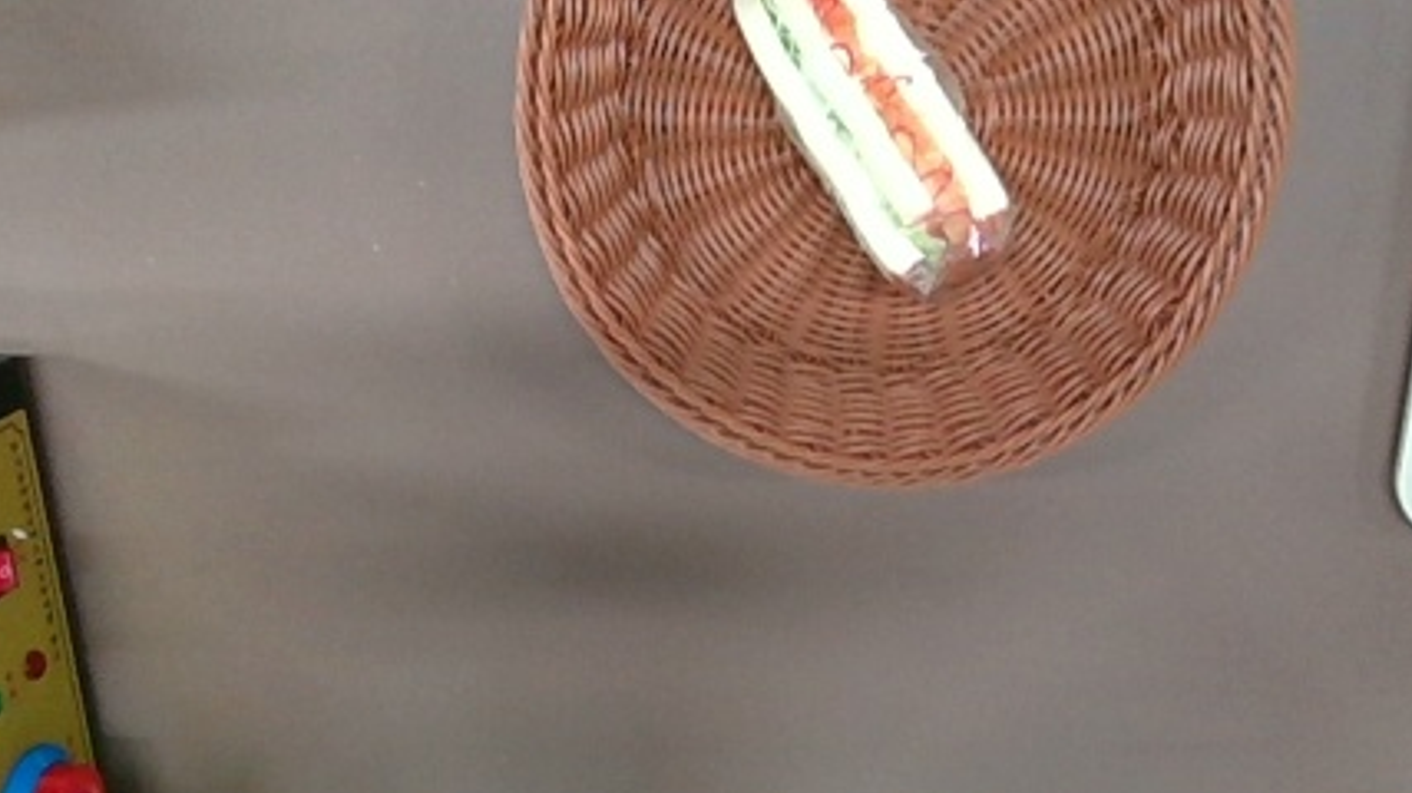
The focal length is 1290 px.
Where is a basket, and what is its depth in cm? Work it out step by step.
Pixel: (1139, 110)
Edge pixels: (520, 85), (1291, 85)
Size in the image = 1291 - 520 = 771 px
Real size ≈ 28.9 cm
Depth = focal length × real size / size in the image = 1290 × 28.9 / 771 = 48.4 cm
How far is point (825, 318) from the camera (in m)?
0.559
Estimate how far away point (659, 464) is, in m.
0.600
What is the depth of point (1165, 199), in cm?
52.3
